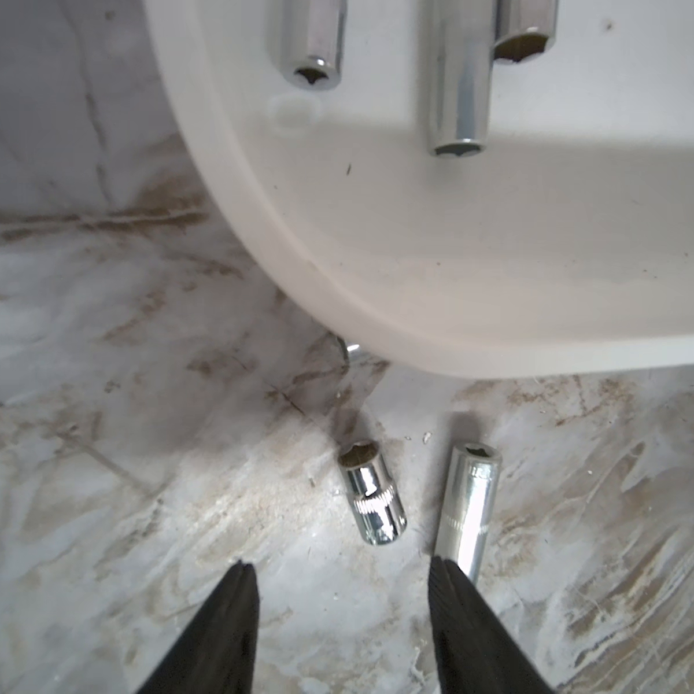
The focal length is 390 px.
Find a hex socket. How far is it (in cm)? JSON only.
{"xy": [477, 461], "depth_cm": 12.9}
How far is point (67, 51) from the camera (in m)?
0.096
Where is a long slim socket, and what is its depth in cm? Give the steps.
Pixel: (462, 41)
Opposite edges: (430, 77), (490, 78)
Apparent size = √((490 - 430)² + (78 - 77)²) = 60 px
Actual size ≈ 1.6 cm
Depth = focal length · actual size / apparent size = 390 · 1.6 / 60 = 10.4 cm
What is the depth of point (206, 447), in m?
0.123
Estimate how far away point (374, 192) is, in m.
0.115
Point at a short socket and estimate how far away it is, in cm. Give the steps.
Pixel: (373, 495)
Opposite edges: (349, 501), (394, 484)
Apparent size = √((394 - 349)² + (501 - 484)²) = 48 px
Actual size ≈ 1.5 cm
Depth = focal length · actual size / apparent size = 390 · 1.5 / 48 = 12.2 cm
